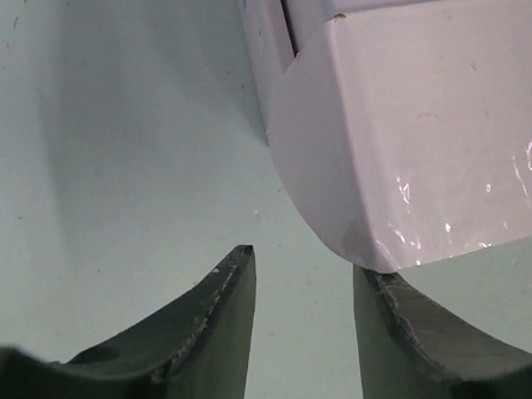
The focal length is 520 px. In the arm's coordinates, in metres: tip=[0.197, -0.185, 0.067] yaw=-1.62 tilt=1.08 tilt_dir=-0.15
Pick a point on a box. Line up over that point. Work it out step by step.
Box: at (530, 68)
Spot straight below the gripper: (276, 271)
Offset right in the image ≈ 0.046 m
Offset up in the image ≈ 0.042 m
Image right, in the arm's axes = (cos(yaw), sin(yaw)) = (cos(-1.62), sin(-1.62)) = (-0.049, -0.999)
Image up, in the arm's axes = (-sin(yaw), cos(yaw)) = (0.999, -0.049)
Move = offset right * image right + offset up * image up = 0.046 * (-0.049, -0.999) + 0.042 * (0.999, -0.049) = (0.040, -0.048) m
Target = tip + move = (0.197, -0.185) + (0.040, -0.048) = (0.237, -0.233) m
Length of the move = sqrt(0.040^2 + (-0.048)^2) = 0.062 m
Lined up to begin with (within 0.02 m)? 0.062 >= 0.02, so no
